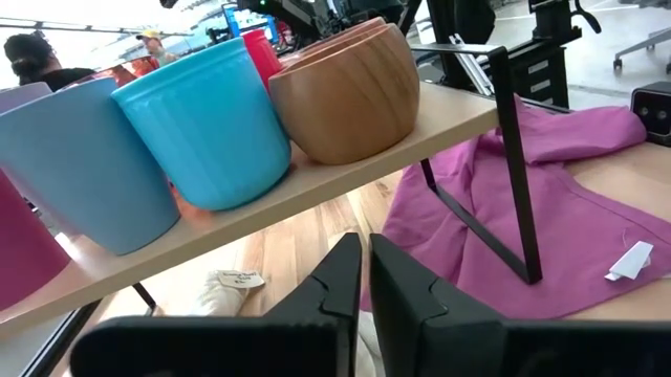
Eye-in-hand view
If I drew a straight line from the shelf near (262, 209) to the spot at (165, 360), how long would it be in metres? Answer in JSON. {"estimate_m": 0.170}
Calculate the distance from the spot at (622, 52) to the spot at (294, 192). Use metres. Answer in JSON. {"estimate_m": 3.480}
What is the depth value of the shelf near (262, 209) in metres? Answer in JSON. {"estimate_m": 0.203}
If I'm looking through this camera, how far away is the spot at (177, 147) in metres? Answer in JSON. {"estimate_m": 0.191}
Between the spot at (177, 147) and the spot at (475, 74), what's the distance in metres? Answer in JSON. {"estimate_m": 0.632}
